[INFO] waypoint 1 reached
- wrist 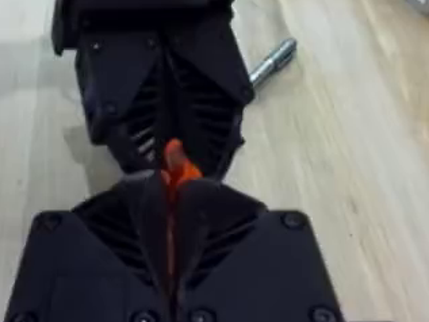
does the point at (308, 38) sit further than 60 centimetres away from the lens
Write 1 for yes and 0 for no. 0
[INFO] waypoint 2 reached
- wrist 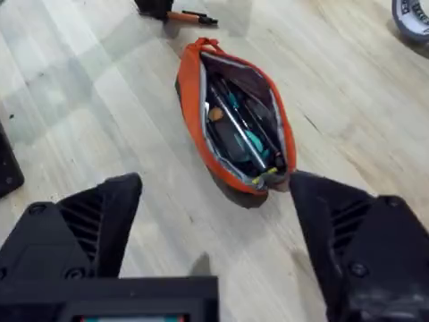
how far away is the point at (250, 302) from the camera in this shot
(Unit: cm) 37.6 centimetres
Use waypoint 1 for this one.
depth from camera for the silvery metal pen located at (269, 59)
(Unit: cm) 43.2 centimetres
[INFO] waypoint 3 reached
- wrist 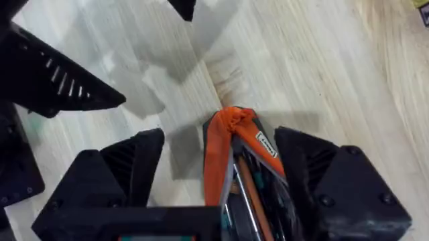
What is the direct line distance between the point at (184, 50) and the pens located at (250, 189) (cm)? 21.3 centimetres
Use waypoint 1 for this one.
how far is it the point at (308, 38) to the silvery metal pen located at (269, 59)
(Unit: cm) 6.8 centimetres
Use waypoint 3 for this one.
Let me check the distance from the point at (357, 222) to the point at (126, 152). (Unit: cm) 12.6 centimetres
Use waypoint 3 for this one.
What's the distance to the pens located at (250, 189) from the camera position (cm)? 31.0 centimetres
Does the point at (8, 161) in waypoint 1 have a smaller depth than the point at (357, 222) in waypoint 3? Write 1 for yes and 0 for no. 0
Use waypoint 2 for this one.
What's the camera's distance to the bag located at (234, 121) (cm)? 41.9 centimetres
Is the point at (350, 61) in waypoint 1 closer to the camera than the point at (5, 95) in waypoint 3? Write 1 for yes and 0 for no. 0
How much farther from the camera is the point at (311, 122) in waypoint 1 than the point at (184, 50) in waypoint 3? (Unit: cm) 6.4 centimetres
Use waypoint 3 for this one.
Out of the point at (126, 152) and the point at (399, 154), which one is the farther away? the point at (399, 154)
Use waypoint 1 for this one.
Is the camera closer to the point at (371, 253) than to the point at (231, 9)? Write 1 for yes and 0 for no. 0
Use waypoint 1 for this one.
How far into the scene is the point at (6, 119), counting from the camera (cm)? 35.7 centimetres
